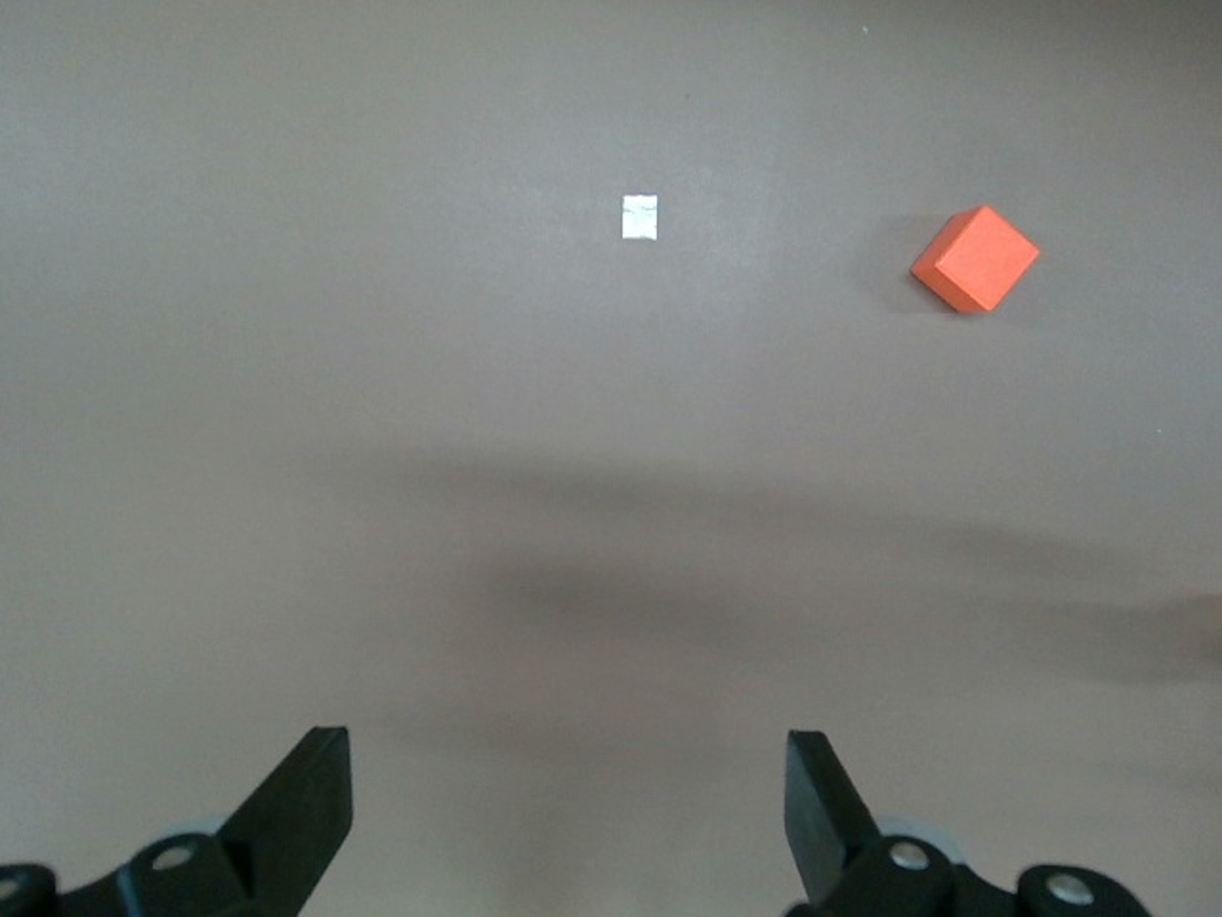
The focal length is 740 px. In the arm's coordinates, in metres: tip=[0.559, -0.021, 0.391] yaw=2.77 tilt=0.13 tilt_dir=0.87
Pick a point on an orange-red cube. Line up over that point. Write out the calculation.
Orange-red cube: pixel (978, 256)
Spot straight below the gripper: (624, 439)
Offset right in the picture ≈ 0.231 m
Offset up in the picture ≈ 0.123 m
Picture right, in the arm's axes = (cos(yaw), sin(yaw)) = (cos(2.77), sin(2.77)) = (-0.932, 0.363)
Picture up, in the arm's axes = (-sin(yaw), cos(yaw)) = (-0.363, -0.932)
Move = offset right × picture right + offset up × picture up = 0.231 × (-0.932, 0.363) + 0.123 × (-0.363, -0.932) = (-0.260, -0.031) m
Goal = tip + move = (0.559, -0.021) + (-0.260, -0.031) = (0.299, -0.052) m
Distance to move = √((-0.260)² + (-0.031)²) = 0.262 m
Lined up before moving (within 0.02 m)? 0.262 ≥ 0.02, so no
